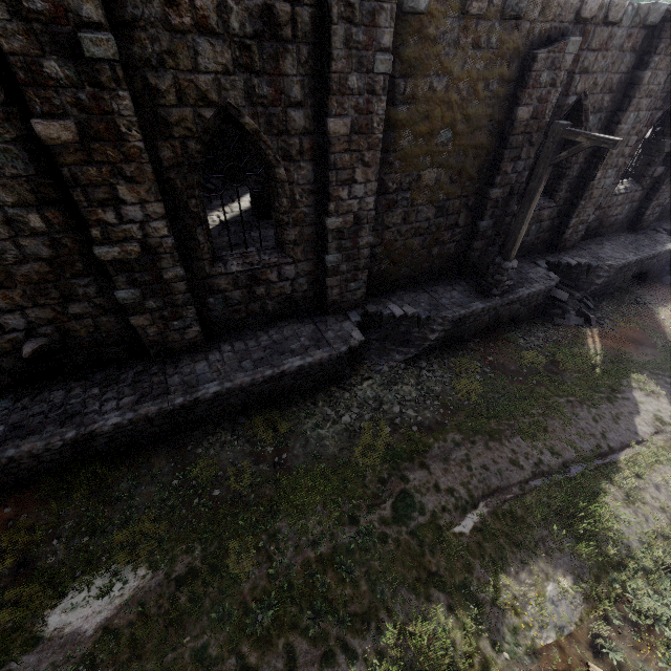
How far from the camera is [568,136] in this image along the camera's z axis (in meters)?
7.81

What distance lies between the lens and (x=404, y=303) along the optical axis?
1045cm

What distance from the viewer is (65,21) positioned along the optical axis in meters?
4.38

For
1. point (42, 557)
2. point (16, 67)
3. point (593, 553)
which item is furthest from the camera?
point (593, 553)

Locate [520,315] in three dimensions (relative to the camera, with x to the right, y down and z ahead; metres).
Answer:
(6.40, -0.71, 11.60)

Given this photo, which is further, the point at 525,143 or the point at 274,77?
the point at 525,143

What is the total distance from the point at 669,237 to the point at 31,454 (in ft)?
76.1

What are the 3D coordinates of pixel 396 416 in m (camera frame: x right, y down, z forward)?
(1.57, 2.08, 8.60)

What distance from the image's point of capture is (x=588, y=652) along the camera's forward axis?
5375mm

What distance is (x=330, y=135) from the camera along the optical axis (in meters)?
6.75

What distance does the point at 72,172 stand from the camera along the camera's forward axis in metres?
5.34

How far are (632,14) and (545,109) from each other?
3.09 meters

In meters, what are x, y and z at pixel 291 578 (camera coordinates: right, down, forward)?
(-0.76, 4.21, 5.82)

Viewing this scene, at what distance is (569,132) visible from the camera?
7762 millimetres

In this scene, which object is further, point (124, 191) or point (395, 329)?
point (395, 329)

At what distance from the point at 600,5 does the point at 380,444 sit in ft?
38.4

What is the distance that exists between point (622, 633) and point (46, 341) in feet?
39.3

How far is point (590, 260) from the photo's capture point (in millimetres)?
13047

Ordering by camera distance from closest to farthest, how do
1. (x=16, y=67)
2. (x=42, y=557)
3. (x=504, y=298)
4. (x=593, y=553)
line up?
(x=16, y=67) < (x=42, y=557) < (x=593, y=553) < (x=504, y=298)

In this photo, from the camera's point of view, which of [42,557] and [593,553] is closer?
[42,557]

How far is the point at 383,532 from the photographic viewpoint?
6484 mm

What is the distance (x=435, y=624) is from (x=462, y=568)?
1042mm

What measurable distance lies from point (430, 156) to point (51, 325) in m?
9.48
